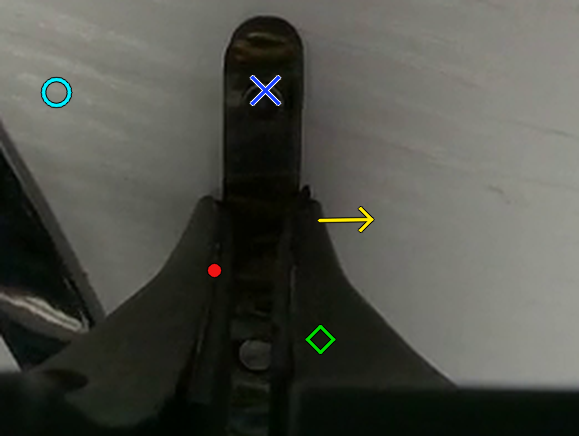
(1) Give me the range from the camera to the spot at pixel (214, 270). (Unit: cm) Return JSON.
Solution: {"answer_cm": 11.1}
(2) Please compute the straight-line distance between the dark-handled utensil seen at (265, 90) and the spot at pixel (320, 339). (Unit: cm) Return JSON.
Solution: {"answer_cm": 5.8}
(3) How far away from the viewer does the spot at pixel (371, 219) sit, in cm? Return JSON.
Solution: {"answer_cm": 15.5}
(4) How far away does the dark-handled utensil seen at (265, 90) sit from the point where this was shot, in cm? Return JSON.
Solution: {"answer_cm": 13.7}
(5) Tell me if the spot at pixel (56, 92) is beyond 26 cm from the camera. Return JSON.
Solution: {"answer": false}
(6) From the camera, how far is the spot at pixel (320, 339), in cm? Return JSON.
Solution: {"answer_cm": 8.9}
